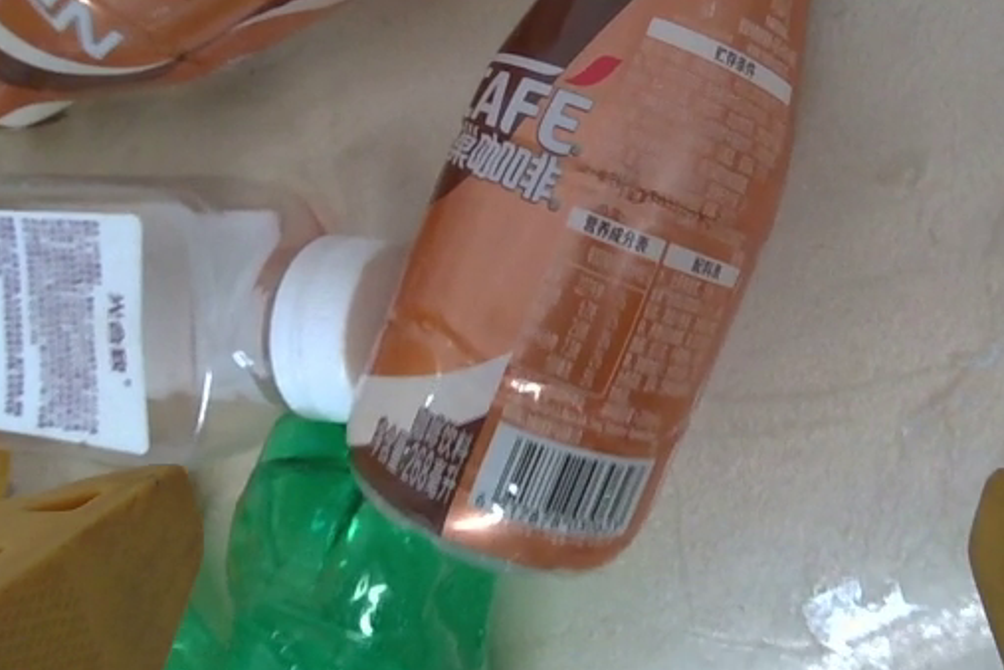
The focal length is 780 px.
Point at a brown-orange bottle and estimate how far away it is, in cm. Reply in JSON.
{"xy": [604, 209], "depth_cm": 11.6}
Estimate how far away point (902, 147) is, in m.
0.15
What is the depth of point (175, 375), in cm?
16.6
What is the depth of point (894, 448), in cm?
15.9
